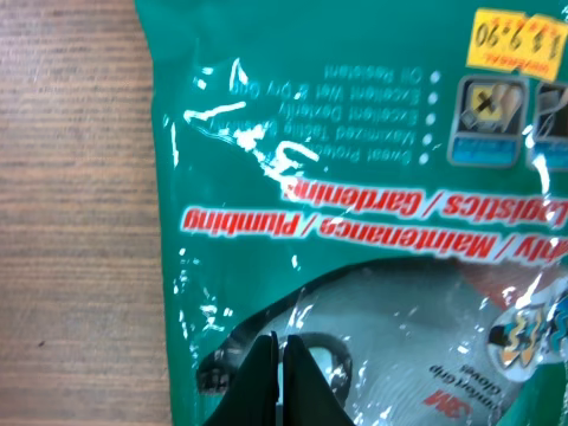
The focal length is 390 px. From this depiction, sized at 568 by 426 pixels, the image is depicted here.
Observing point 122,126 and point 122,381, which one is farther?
point 122,381

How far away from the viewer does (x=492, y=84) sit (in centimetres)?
8.9

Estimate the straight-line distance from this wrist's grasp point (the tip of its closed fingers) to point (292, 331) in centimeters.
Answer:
1.7

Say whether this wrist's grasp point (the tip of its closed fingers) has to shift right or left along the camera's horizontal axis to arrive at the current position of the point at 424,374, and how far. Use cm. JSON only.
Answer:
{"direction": "right", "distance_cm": 4.2}

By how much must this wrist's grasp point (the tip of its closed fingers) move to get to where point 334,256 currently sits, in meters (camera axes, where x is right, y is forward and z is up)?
(0.015, 0.008, 0.023)

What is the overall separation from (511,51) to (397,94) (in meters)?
0.028

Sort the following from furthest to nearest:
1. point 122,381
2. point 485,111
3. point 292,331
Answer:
point 122,381 > point 292,331 > point 485,111

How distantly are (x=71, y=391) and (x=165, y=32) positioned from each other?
0.417 ft

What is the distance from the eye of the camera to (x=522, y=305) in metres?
0.105

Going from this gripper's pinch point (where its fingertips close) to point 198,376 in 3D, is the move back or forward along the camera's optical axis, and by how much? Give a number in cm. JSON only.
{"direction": "forward", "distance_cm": 1.9}

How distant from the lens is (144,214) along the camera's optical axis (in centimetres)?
12.2

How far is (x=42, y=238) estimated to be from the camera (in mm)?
125

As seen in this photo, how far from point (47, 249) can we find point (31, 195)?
0.018 metres

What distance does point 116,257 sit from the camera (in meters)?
0.126

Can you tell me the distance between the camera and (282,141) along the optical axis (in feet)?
0.314

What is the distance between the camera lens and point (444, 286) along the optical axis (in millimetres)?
104

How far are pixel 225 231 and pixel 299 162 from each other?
0.090ft

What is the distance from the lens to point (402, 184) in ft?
0.312

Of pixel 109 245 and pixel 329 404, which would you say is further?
pixel 109 245

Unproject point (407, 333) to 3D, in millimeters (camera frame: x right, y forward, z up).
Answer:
(35, 110, -34)

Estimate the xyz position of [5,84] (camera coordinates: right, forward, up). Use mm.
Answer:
(-84, 114, 39)

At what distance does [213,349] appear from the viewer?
0.111 metres

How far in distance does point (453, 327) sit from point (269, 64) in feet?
0.284

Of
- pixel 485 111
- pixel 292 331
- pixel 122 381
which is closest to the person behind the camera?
pixel 485 111

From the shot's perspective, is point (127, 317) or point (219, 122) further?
point (127, 317)

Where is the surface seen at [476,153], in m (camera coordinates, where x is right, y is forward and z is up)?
(0.047, 0.093, 0.014)
